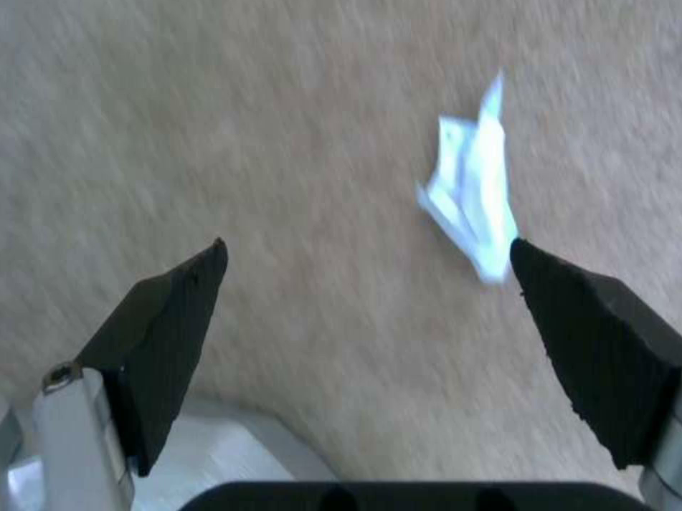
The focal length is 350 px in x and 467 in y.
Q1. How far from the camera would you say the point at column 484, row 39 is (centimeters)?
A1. Close to 31.0 cm.

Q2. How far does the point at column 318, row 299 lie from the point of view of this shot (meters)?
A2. Estimated at 0.332 m.

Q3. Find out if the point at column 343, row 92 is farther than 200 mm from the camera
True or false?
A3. true

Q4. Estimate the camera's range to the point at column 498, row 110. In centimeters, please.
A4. Around 31.1 cm.

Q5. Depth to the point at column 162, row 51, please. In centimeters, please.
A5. 33.2 cm, roughly.

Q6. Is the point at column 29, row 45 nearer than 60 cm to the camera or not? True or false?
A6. true

